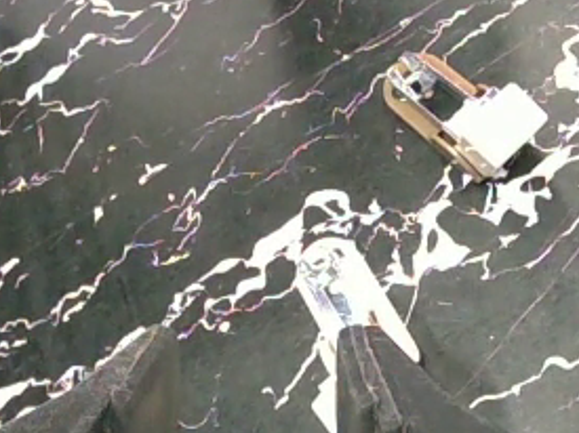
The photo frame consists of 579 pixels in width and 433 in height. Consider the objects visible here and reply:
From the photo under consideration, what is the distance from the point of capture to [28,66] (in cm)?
46.5

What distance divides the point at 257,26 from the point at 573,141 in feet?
0.533

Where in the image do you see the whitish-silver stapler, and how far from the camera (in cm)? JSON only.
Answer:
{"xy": [344, 291], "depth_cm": 31.1}

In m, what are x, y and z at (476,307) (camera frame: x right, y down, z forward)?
(0.068, 0.033, 0.298)

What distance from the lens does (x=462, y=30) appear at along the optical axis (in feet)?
1.114

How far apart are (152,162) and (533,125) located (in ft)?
0.678

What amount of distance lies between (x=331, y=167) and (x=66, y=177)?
0.493 feet

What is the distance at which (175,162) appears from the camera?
0.390m

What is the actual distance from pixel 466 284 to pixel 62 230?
0.208m

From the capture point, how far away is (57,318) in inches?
15.45

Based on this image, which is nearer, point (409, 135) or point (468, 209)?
point (468, 209)

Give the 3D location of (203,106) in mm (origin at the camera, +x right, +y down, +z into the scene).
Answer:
(-40, -52, 393)

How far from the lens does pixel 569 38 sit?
316 millimetres

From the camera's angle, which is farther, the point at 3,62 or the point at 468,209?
the point at 3,62

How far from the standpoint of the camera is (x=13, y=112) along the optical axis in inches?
18.03

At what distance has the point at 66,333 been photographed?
38.7 cm

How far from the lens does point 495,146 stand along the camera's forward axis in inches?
9.53
